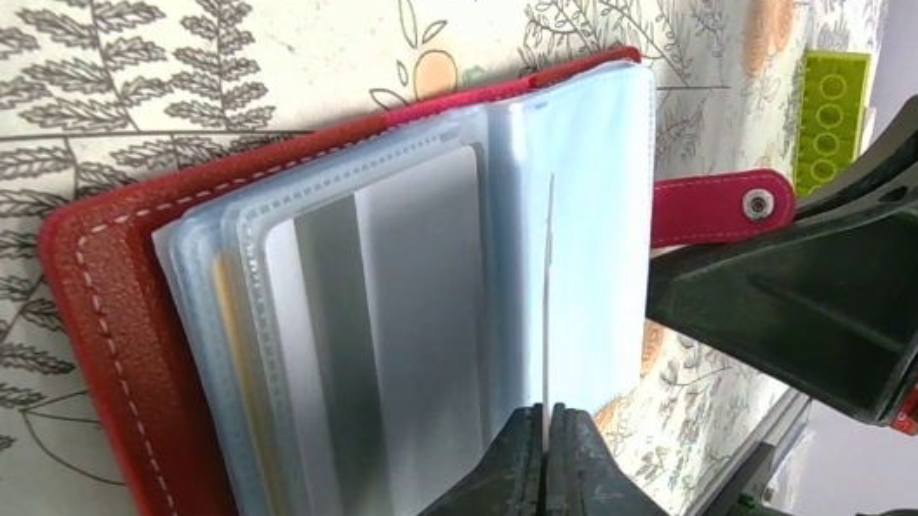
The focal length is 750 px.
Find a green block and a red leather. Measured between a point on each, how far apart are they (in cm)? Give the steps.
Green block: at (835, 72), depth ≈ 38.8 cm
Red leather: at (696, 202), depth ≈ 21.8 cm
Gap in the image plane ≈ 14.3 cm
Depth gap = 38.8 − 21.8 = 17.0 cm
Straight-line distance = √(gap in the image plane² + depth gap²) = √(14.3² + 17.0²) = 22.2 cm
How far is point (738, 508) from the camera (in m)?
0.439
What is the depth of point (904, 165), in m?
0.233
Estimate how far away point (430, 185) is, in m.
0.132
